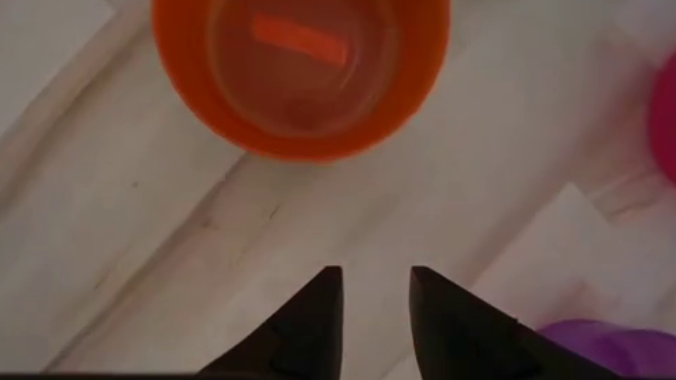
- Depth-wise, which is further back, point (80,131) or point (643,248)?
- Point (643,248)
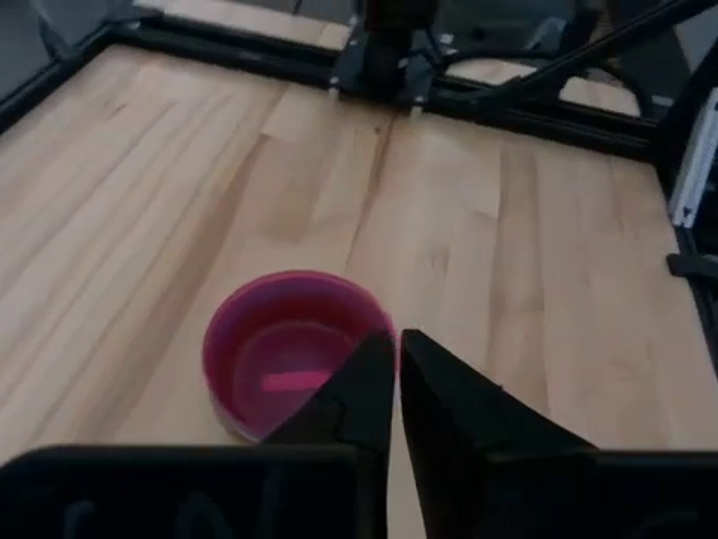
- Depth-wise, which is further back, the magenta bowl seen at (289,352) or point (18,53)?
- Point (18,53)
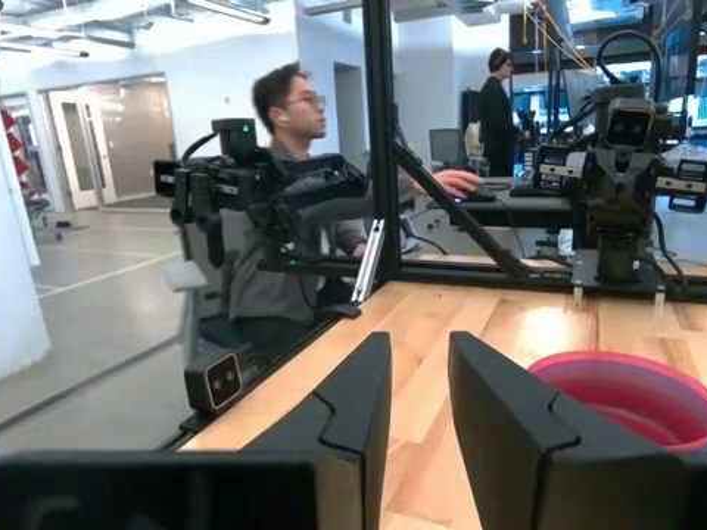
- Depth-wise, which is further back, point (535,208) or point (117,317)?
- Point (117,317)
